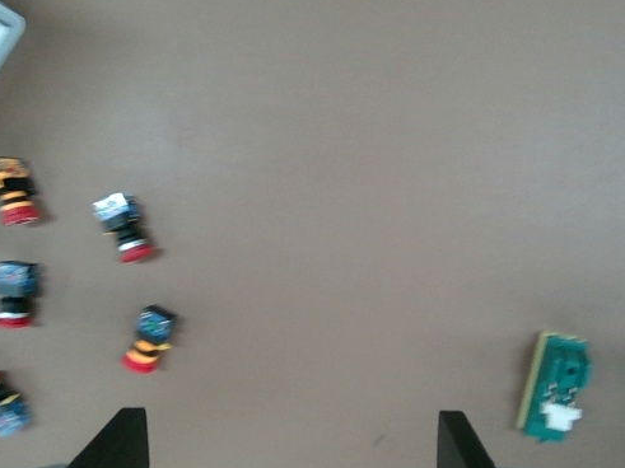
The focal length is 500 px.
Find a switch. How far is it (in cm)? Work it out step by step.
Pixel: (555, 384)
Endpoints: (542, 440), (570, 335)
Size in the image = sqrt((570 - 542)**2 + (440 - 335)**2) = 109 px
Physical size ~ 12.4 cm
Distance from the camera = focal length * physical size / size in the image = 500 * 12.4 / 109 = 56.9 cm
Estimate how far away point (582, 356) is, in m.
0.535
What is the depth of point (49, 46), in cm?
57.0
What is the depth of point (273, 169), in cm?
57.1
